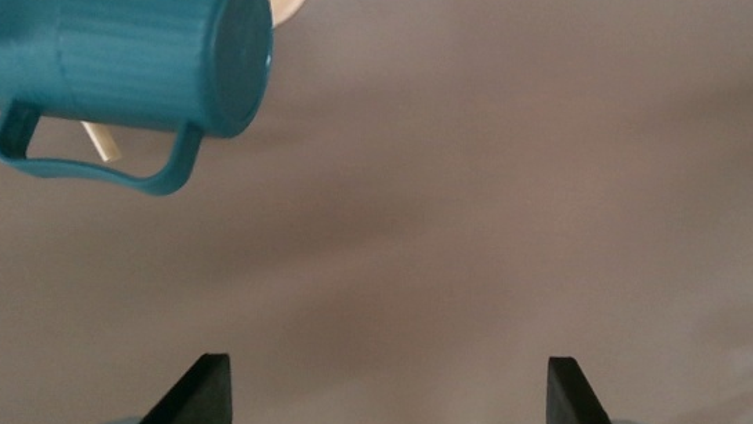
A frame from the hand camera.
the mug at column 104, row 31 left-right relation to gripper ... left
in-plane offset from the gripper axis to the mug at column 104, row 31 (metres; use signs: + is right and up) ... (-0.11, 0.11)
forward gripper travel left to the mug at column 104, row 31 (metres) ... 0.04
